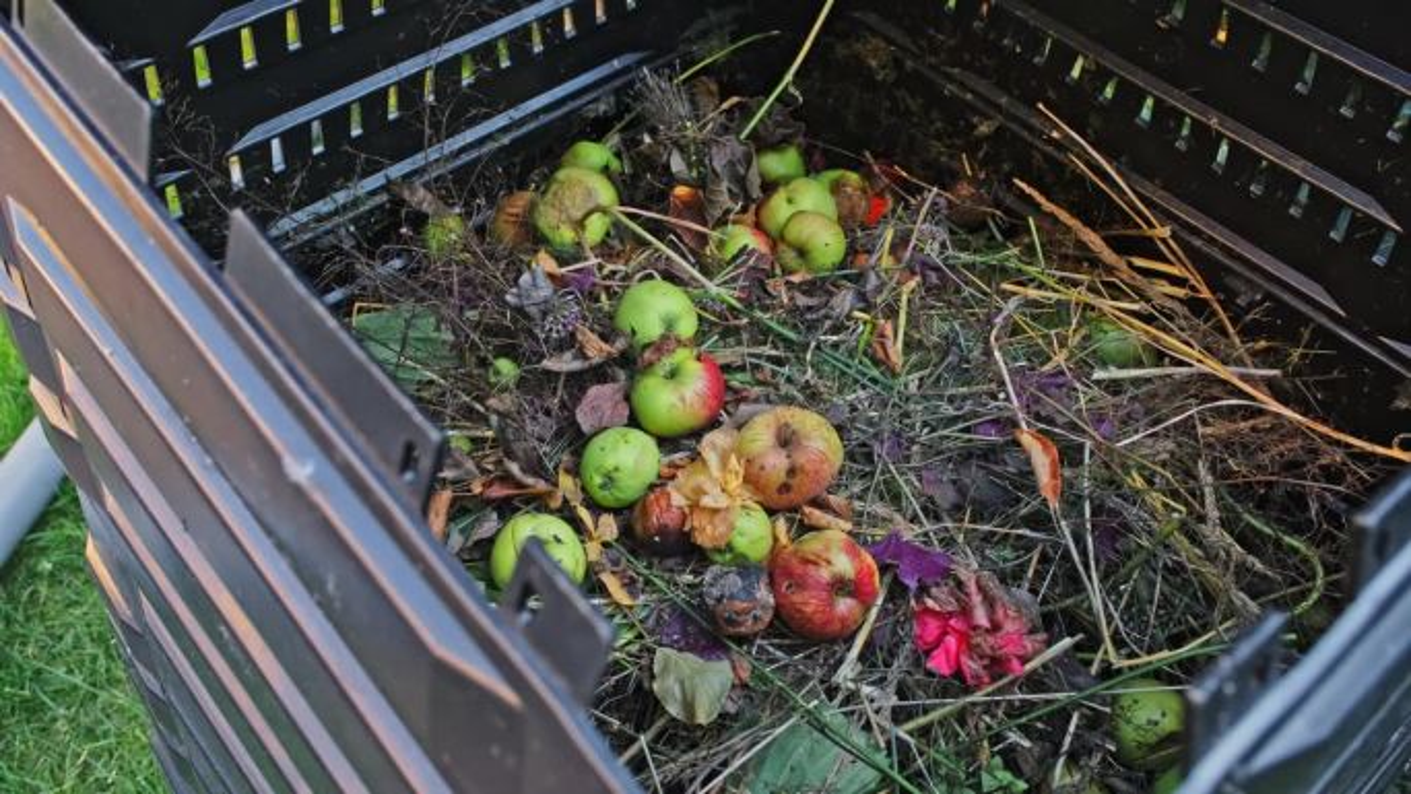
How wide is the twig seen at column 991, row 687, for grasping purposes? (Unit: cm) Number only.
0.5
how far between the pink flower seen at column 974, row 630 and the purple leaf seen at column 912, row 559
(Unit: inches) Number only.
2.6
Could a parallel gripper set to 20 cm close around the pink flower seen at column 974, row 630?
Yes
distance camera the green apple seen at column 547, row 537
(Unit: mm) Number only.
1510
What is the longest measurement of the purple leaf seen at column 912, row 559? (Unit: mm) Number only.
56
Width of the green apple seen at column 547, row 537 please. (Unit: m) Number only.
0.060
